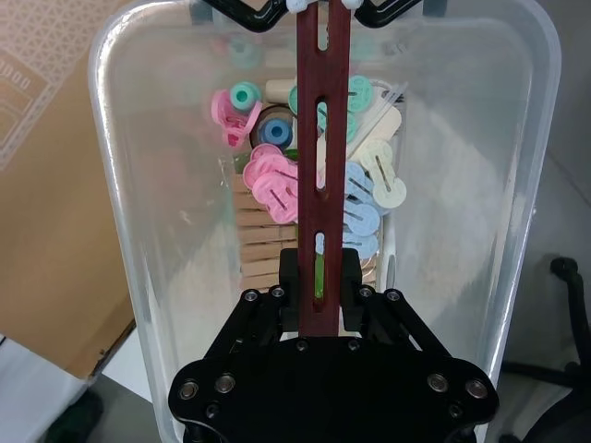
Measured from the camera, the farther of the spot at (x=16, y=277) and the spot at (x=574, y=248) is the spot at (x=574, y=248).
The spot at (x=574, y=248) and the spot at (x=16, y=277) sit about 131.6 cm from each other.
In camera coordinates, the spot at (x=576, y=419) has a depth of 98.7 cm.
